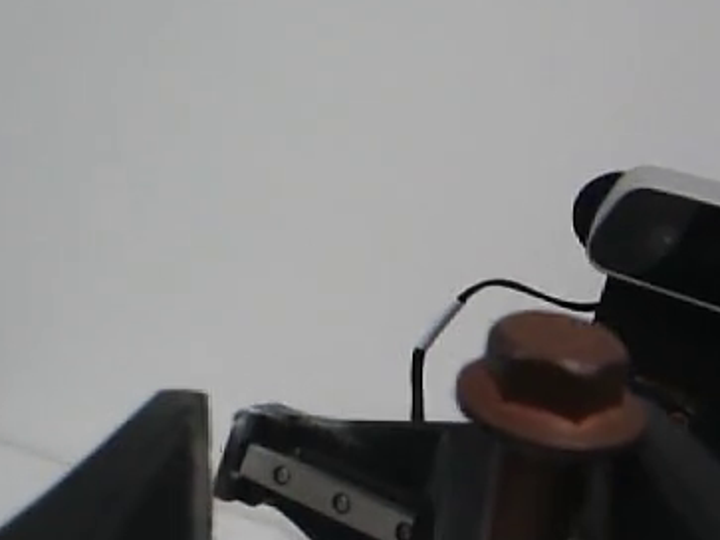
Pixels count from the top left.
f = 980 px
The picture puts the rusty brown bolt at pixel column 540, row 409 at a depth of 0.100 metres.
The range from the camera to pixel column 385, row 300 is 0.737 metres.
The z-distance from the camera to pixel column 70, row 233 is 0.778 metres.
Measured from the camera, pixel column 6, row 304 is 0.803 metres away.
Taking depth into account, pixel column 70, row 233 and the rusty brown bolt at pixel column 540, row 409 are 0.723 metres apart.
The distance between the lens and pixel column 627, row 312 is 0.225 metres.
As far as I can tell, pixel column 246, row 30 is 0.703 metres from the camera.
